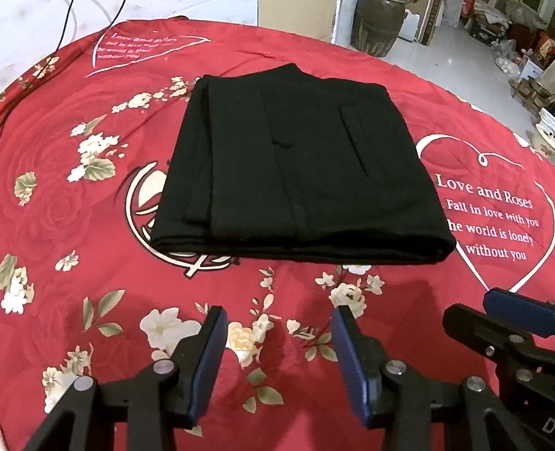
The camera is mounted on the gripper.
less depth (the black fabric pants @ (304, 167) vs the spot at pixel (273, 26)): The black fabric pants @ (304, 167)
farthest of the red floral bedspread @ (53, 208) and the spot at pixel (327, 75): The spot at pixel (327, 75)
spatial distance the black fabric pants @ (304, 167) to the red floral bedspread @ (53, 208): 241 mm
